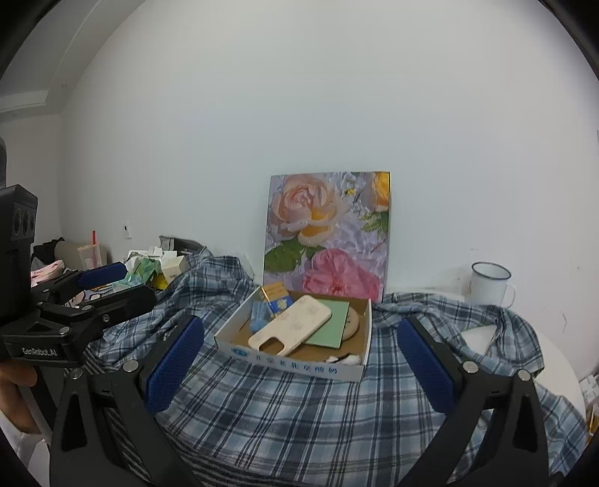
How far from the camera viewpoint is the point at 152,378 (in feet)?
0.186

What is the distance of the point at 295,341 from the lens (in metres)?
0.350

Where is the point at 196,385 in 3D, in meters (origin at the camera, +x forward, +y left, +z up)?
(0.277, 0.153, -0.203)

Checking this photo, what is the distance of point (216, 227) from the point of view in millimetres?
712

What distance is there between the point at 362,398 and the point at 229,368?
0.677 feet

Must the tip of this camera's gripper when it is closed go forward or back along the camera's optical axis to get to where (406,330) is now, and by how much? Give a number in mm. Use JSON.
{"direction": "back", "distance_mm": 33}

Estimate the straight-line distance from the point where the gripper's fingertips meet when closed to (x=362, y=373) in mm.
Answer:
220

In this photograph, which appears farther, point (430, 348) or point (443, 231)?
point (443, 231)

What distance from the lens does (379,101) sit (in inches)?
18.03

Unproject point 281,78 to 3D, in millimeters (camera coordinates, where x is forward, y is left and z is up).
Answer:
(514, 48, 481)

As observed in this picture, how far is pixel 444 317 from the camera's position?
13.08 inches

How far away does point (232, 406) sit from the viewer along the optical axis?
25.1 centimetres

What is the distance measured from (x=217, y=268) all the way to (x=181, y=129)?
0.530 meters

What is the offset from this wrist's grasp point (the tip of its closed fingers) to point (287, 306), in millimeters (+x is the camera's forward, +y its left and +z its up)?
(306, 23, -72)

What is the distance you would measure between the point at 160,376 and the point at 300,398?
0.265 meters

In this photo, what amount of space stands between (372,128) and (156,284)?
698 millimetres

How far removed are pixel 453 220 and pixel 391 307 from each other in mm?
281

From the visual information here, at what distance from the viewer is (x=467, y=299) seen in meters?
0.421

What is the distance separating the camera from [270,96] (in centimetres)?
53.8

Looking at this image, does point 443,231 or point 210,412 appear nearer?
point 210,412

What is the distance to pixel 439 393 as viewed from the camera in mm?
60

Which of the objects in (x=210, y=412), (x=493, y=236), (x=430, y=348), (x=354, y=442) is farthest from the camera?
(x=493, y=236)

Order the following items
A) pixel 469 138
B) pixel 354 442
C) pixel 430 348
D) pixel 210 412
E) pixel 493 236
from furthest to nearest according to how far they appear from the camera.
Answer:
1. pixel 493 236
2. pixel 469 138
3. pixel 210 412
4. pixel 354 442
5. pixel 430 348

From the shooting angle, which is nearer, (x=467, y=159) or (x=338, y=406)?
(x=338, y=406)

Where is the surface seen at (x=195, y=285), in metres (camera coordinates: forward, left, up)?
(0.515, 0.250, -0.086)

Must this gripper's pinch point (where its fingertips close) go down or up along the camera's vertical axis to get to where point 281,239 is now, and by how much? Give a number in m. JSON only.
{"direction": "up", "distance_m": 0.063}

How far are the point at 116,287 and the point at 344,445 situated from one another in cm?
59.8
